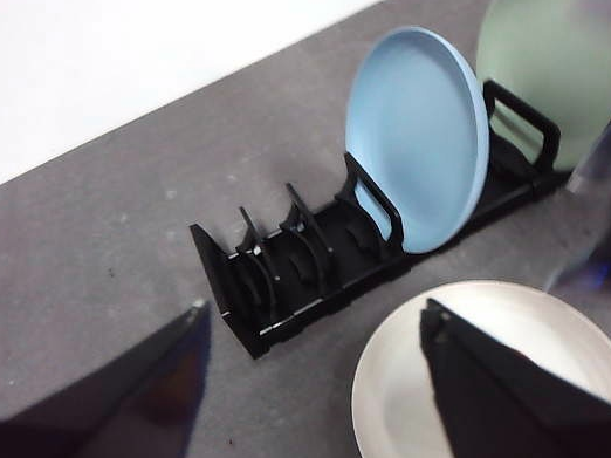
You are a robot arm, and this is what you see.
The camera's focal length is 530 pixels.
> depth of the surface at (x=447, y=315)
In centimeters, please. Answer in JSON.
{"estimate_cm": 11.9}
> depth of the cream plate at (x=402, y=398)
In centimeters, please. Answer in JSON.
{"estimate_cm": 43.6}
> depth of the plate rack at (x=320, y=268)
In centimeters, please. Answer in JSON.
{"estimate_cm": 51.0}
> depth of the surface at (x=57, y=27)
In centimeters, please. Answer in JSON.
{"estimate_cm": 68.6}
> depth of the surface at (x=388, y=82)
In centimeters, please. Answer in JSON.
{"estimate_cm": 50.7}
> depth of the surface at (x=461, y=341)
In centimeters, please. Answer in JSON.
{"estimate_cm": 10.5}
